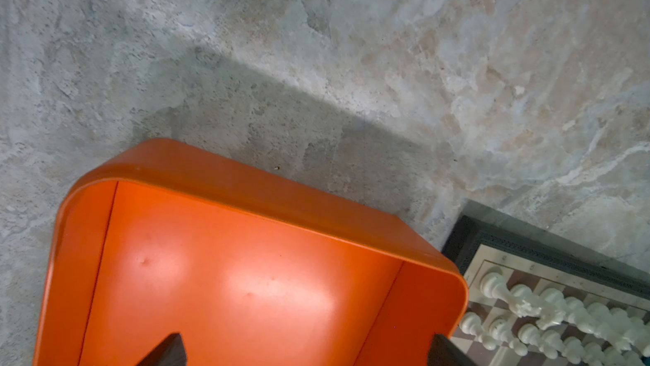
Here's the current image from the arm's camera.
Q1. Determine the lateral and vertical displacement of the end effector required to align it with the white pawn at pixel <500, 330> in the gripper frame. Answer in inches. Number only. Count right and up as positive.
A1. +5.9, -3.9

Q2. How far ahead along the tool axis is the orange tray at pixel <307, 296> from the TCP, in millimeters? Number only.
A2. 78

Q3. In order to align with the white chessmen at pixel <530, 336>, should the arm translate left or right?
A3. right

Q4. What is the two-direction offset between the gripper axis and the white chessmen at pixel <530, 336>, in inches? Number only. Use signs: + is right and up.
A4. +7.2, -4.4

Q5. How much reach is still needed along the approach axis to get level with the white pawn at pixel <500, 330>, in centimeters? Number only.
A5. 8.2

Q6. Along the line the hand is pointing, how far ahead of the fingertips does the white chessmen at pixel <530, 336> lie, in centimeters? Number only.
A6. 8.7

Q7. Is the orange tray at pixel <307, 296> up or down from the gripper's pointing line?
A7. down

